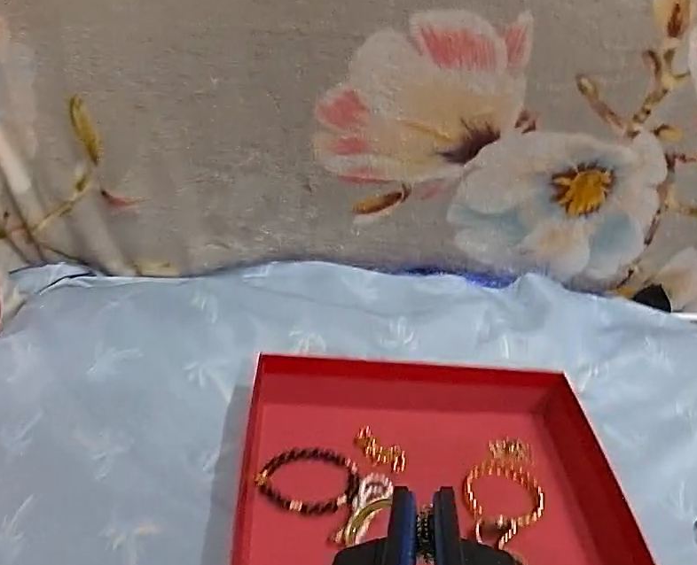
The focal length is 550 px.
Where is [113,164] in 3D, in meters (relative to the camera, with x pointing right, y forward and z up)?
(-0.225, 0.482, 0.118)

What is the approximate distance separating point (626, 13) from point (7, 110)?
56.9 centimetres

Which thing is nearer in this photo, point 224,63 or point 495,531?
point 495,531

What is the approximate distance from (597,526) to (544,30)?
393mm

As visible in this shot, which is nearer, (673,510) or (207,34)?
(673,510)

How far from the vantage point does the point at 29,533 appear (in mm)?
283

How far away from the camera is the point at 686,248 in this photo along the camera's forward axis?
1.772 feet

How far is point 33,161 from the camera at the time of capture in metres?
0.476

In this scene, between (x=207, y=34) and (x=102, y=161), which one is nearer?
(x=207, y=34)

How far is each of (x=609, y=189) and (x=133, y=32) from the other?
18.47 inches

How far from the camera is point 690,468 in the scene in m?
0.382

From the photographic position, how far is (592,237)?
0.542 meters

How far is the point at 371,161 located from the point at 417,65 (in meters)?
0.101

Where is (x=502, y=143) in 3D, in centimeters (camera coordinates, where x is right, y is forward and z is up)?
(13.7, 47.7, 13.0)

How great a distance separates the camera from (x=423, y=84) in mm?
443

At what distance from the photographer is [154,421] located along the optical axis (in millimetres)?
378

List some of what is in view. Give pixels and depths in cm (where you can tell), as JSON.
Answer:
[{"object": "floral blanket", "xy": [423, 50], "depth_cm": 42.3}, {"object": "gold chain bracelet", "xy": [503, 493]}, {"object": "dark beaded bracelet", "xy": [303, 480]}, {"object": "red tray", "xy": [609, 493], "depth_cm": 31.4}]

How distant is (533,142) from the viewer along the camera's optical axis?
1.555ft
